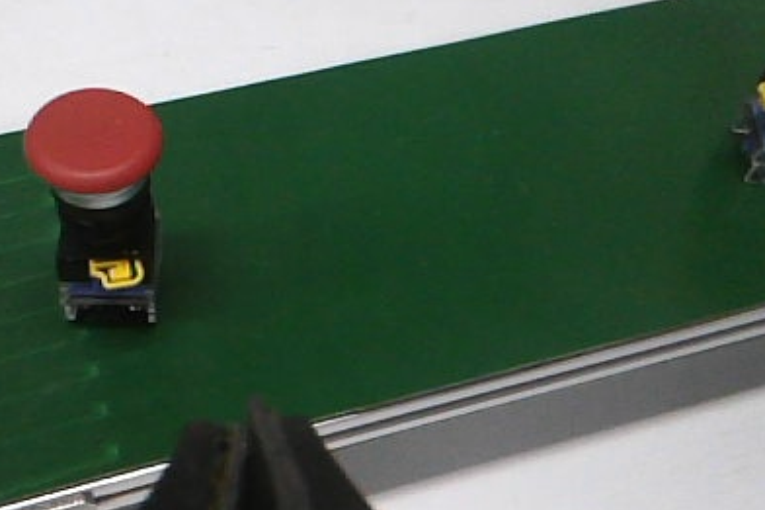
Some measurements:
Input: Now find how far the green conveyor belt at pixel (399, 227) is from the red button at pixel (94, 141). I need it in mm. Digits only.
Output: 129
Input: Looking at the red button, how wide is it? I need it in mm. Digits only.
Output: 36
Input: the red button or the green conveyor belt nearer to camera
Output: red button
